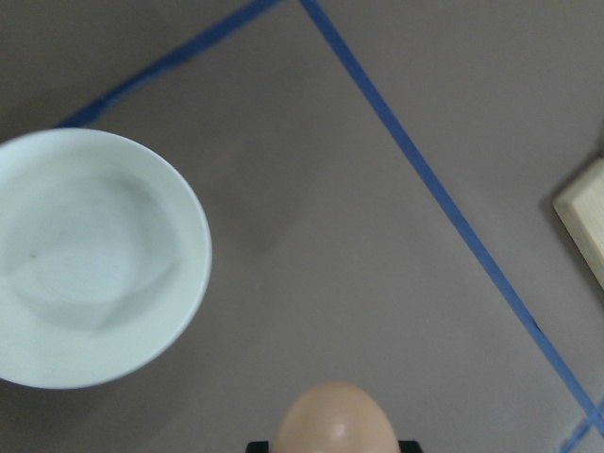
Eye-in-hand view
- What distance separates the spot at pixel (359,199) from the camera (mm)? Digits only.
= 294
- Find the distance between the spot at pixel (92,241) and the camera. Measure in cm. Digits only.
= 24.3
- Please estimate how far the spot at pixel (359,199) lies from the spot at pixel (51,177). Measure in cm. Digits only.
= 18.1
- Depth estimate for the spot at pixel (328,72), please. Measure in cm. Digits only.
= 28.7
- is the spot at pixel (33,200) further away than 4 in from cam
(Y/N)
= Y.
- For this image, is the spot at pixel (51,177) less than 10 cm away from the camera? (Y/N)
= N.
